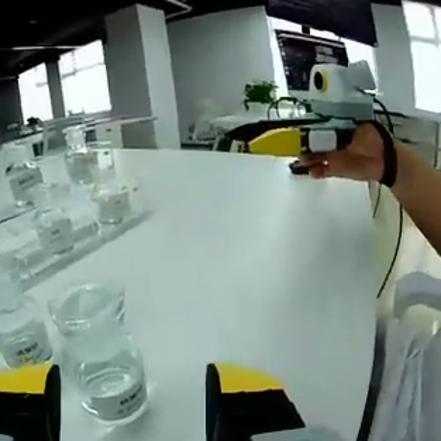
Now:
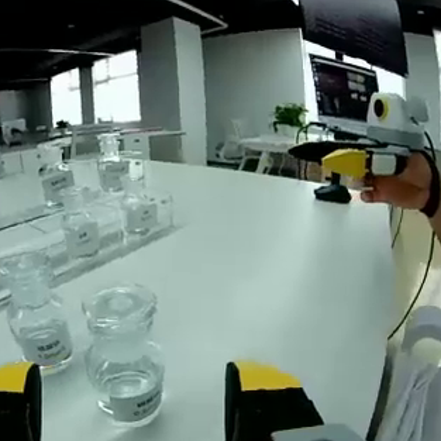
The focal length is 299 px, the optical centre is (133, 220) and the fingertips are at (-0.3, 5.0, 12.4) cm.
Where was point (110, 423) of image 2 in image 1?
[97, 422]
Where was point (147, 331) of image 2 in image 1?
[120, 326]
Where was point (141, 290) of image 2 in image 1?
[109, 285]
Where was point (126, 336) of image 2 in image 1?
[99, 333]
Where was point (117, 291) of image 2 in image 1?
[84, 288]
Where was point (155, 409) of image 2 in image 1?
[141, 404]
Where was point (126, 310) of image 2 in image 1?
[95, 307]
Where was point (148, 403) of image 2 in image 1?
[132, 400]
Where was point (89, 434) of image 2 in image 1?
[78, 434]
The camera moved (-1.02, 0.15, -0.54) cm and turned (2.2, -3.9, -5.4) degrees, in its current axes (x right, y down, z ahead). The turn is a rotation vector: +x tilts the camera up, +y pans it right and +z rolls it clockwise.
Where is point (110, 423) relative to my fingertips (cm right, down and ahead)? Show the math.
In image 1: (97, 422)
Lens distortion: too large to triangulate
Estimated depth ≈ 16.2 cm
Right of the camera ≈ -1.5 cm
Down from the camera ≈ 13.2 cm
Offset = (right, down, depth) - fingertips = (-1.5, 13.2, 16.2) - (-0.3, 5.0, 12.4) = (-1.2, 8.2, 3.8) cm
Is that point where the fingertips would close? no
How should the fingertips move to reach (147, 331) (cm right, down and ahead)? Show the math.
In image 1: (120, 326)
Lens distortion: too large to triangulate
Estimated depth ≈ 14.6 cm
Right of the camera ≈ 0.7 cm
Down from the camera ≈ 5.7 cm
Offset = (right, down, depth) - fingertips = (0.7, 5.7, 14.6) - (-0.3, 5.0, 12.4) = (1.0, 0.7, 2.2) cm
Is that point where the fingertips would close? no
